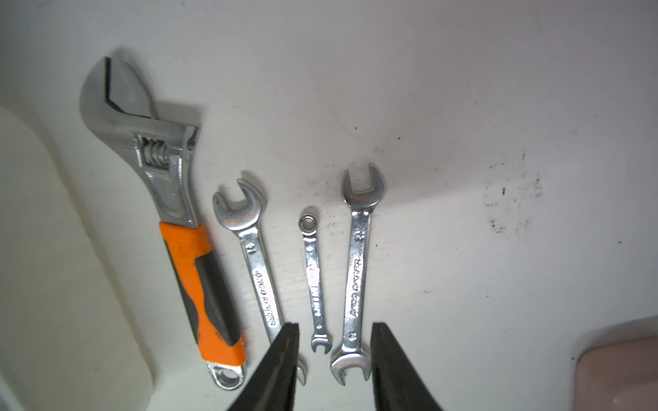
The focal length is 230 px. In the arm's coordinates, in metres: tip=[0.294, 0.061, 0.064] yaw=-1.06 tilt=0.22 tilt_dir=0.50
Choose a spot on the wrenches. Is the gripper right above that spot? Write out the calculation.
Wrenches: at (357, 263)
Where the gripper would land: (330, 264)
Offset right in the picture ~ 0.017 m
Offset up in the picture ~ 0.002 m
Picture right, in the arm's axes = (cos(yaw), sin(yaw)) = (cos(-1.06), sin(-1.06)) = (0.489, -0.872)
Picture up, in the arm's axes = (-sin(yaw), cos(yaw)) = (0.872, 0.489)
Move = offset right * picture right + offset up * picture up = 0.017 * (0.489, -0.872) + 0.002 * (0.872, 0.489) = (0.010, -0.014) m
New position = tip + move = (0.294, 0.061) + (0.010, -0.014) = (0.304, 0.047) m
Length of the move = sqrt(0.010**2 + (-0.014)**2) = 0.017 m
Lined up (within 0.02 m)? 0.017 < 0.02, so yes
